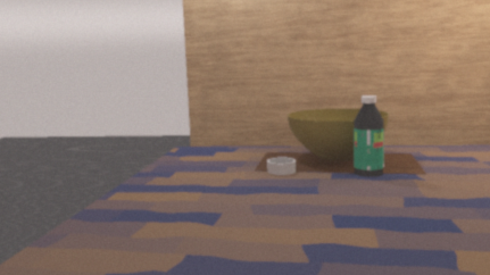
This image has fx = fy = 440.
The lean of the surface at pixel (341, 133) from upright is 20°.
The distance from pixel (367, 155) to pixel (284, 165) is 7 in.
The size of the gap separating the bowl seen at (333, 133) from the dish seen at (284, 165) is 3 in.
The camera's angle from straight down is 80°.
